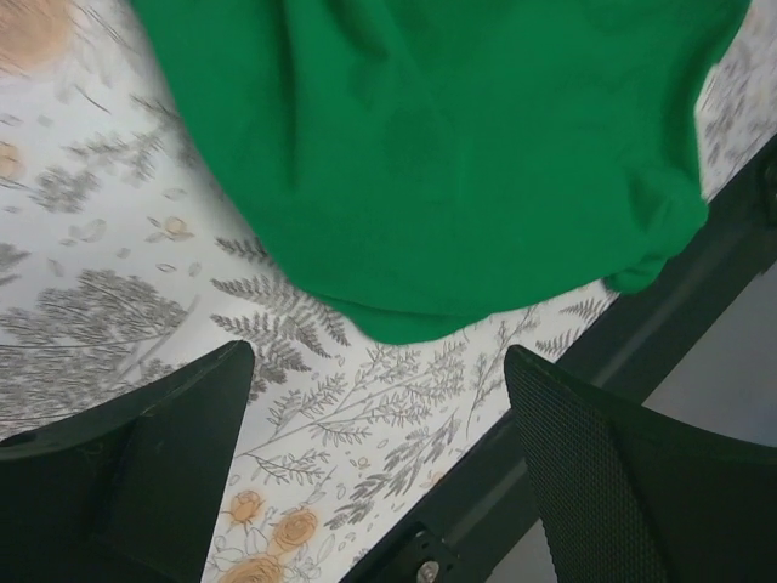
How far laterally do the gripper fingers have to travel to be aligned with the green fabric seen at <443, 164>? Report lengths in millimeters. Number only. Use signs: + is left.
-34
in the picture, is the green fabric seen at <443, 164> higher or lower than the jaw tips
higher
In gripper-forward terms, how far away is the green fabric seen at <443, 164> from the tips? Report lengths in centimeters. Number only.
12.6
